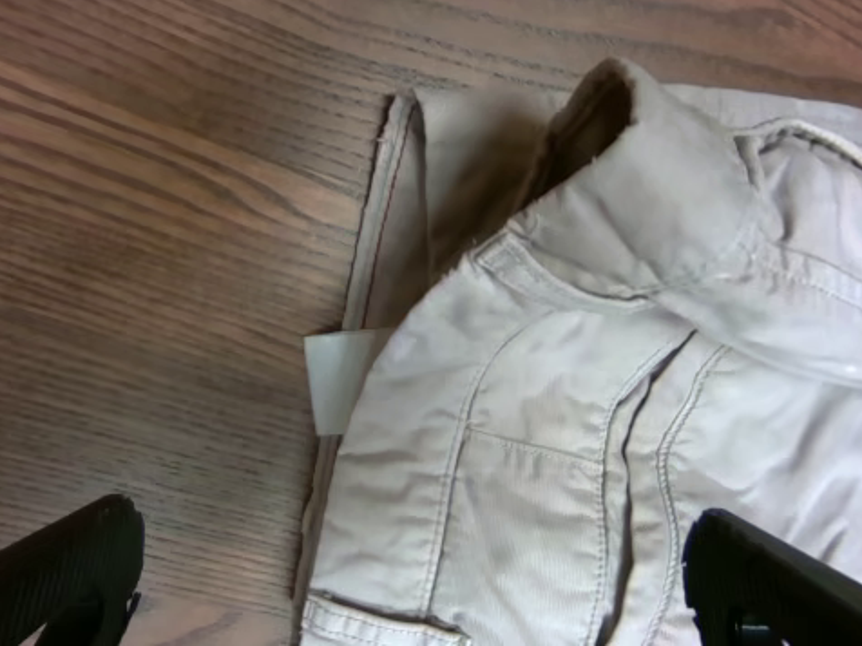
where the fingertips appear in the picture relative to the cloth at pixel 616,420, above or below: below
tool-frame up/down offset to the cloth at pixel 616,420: down: 2.5 inches
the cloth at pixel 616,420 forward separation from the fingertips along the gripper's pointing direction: 4.6 inches
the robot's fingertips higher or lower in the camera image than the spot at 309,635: higher
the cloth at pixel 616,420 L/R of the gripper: right
